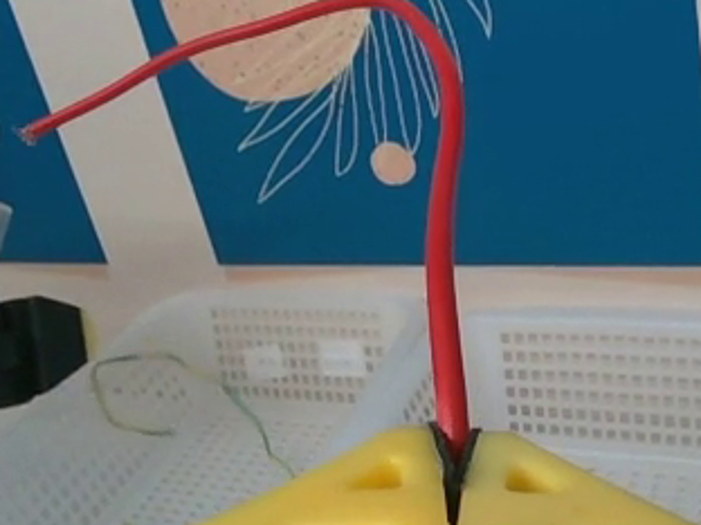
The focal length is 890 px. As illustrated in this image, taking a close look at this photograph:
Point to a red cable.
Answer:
(448, 265)

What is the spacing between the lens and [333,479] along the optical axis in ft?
0.270

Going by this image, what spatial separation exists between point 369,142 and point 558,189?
144 mm

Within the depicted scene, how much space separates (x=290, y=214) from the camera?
2.366 feet

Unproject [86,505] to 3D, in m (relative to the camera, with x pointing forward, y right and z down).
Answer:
(0.699, -0.193, 0.178)

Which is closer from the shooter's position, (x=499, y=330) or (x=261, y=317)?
(x=499, y=330)

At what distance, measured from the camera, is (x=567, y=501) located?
0.250 ft

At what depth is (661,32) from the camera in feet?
1.699

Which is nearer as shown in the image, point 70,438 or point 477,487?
point 477,487

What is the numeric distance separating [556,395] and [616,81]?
232 mm

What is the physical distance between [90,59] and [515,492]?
712 millimetres

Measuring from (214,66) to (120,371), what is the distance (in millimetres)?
258

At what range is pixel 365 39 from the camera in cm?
61.1

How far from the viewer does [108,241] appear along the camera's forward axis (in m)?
0.829

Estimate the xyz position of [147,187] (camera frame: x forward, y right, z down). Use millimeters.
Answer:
(775, -173, -66)

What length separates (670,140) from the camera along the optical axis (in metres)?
0.551

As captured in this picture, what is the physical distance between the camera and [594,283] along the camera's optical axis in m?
0.632

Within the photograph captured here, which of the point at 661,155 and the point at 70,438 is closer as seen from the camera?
the point at 661,155
